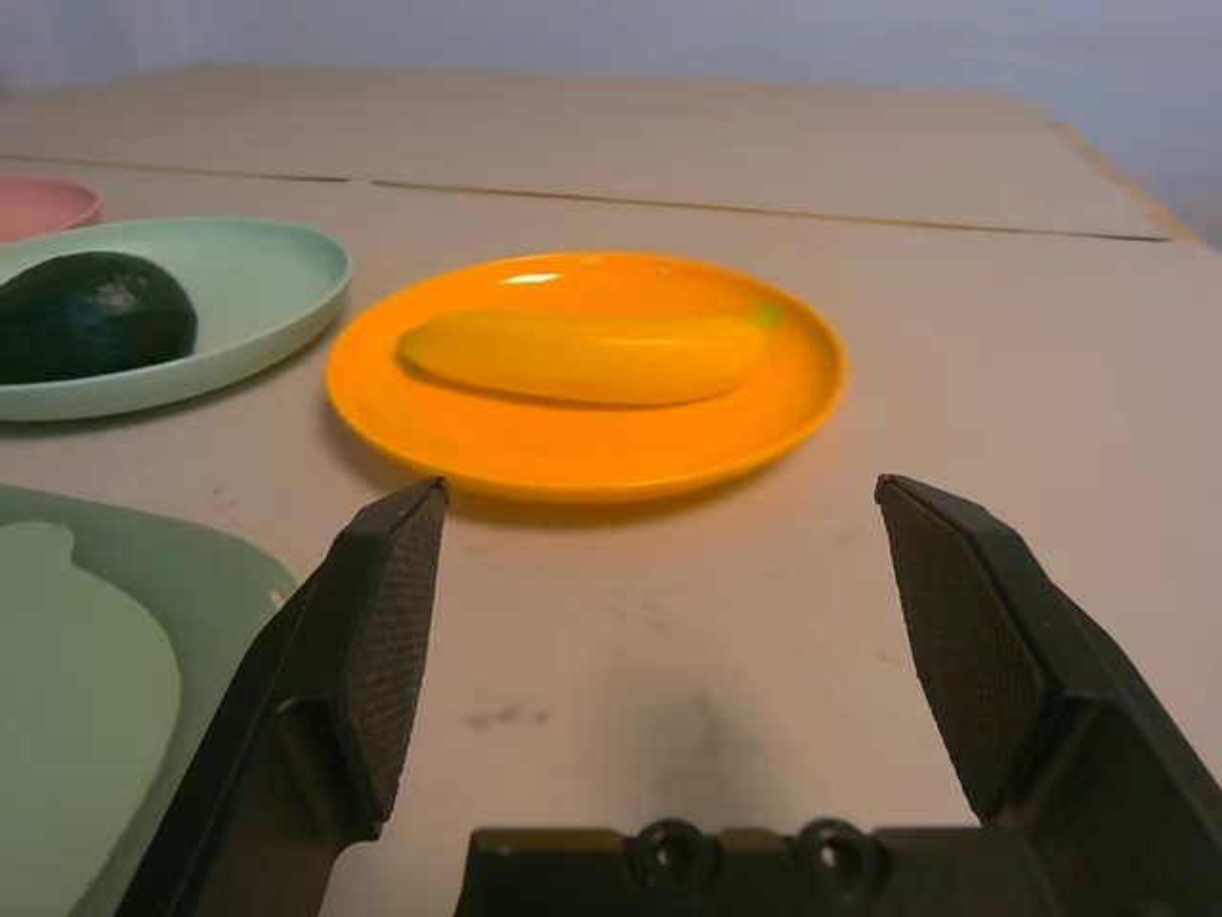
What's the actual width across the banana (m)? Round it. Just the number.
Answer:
0.03
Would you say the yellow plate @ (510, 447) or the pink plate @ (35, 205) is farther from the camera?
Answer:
pink plate
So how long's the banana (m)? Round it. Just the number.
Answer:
0.14
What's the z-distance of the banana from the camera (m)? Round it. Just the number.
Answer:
0.28
